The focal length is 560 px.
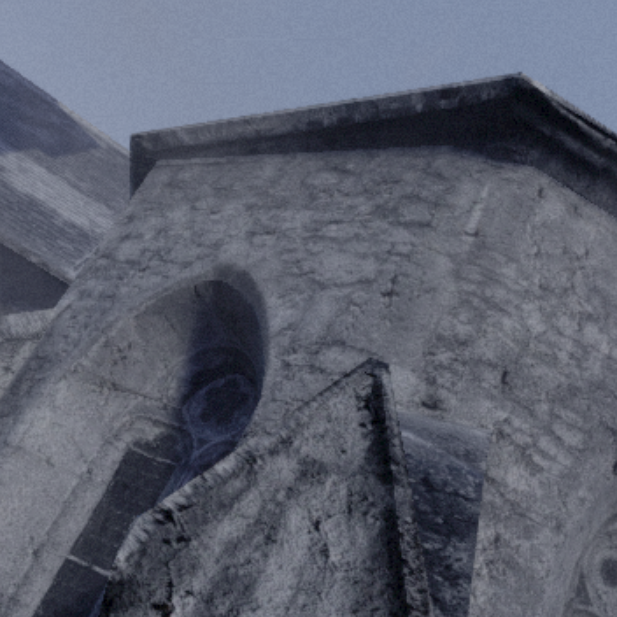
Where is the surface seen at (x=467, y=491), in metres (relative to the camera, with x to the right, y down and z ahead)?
(0.43, 0.50, 1.45)

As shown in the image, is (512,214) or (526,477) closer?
(526,477)

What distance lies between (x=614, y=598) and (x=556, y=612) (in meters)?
0.46

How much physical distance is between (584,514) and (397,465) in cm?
178

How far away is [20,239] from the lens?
650 centimetres

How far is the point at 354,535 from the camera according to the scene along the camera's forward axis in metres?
0.94

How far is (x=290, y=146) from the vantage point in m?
3.80

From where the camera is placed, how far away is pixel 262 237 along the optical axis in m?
3.32

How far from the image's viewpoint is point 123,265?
12.0 feet

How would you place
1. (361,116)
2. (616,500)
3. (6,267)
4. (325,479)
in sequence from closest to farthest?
1. (325,479)
2. (616,500)
3. (361,116)
4. (6,267)

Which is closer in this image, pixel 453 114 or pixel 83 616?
pixel 83 616

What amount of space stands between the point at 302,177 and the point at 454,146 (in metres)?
0.90

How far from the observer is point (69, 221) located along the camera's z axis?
781 centimetres

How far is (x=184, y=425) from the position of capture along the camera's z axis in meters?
3.29

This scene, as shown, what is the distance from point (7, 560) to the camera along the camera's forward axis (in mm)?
2723

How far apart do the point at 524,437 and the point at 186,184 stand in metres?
2.78

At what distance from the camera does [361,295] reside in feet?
8.97

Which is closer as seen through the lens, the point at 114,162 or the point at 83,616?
the point at 83,616

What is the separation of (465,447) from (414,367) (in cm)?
64

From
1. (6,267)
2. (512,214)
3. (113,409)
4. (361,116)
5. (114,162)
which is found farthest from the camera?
(114,162)

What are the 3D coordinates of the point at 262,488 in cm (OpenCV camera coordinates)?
(-9, 34, 101)

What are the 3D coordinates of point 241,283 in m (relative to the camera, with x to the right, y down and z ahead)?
(-0.36, -0.12, 3.12)

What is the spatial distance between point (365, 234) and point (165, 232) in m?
1.40
